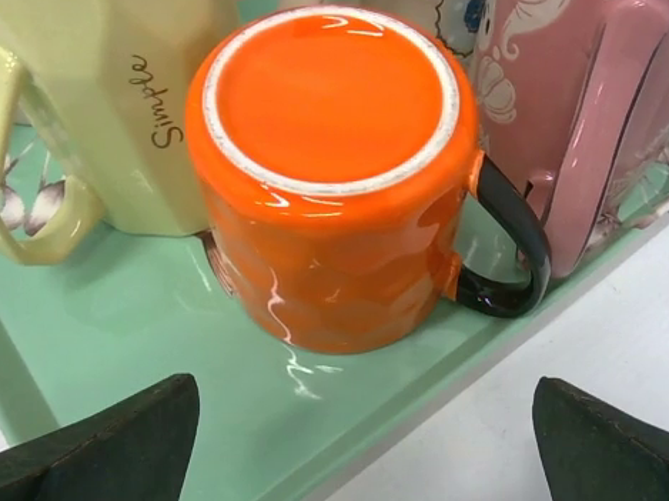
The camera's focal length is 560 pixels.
If the aim is to nudge the orange mug near (337,156) so it ends up nearer the pink mug near (589,67), should the gripper contact the orange mug near (337,156) on its right or left side from the camera's perspective? left
Asked which side of the orange mug near (337,156) the base-up mug near (99,56) is on, which answer would be a lie, left or right? right
If the left side of the image is trimmed away right up to the gripper, is the pink mug near (589,67) removed? no
Between saying the green tray near (67,338) is on the photo's right and saying it is on the photo's left, which is the mistake, the first or the second? the first
